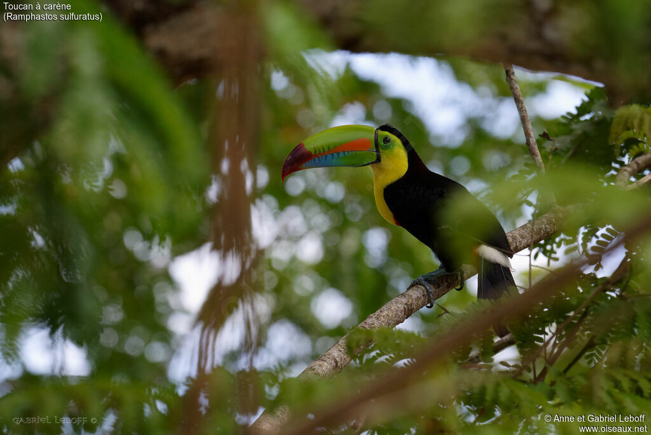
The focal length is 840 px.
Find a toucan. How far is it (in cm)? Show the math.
Position in the image: (418, 204)
Endpoints: (327, 130), (514, 282)
Apparent size = √((514 - 327)² + (282 - 130)²) = 241 px
Real size ≈ 36.4 cm
Distance from the camera = focal length · real size / apparent size = 840 · 36.4 / 241 = 126.9 cm
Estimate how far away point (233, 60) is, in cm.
65.7
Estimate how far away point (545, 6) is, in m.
1.001
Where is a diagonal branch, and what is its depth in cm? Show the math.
Position in the image: (523, 117)
Endpoints: (507, 64), (541, 172)
Apparent size = √((541 - 507)² + (172 - 64)²) = 113 px
Real size ≈ 15.3 cm
Distance from the camera = focal length · real size / apparent size = 840 · 15.3 / 113 = 113.7 cm
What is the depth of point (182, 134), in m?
0.711
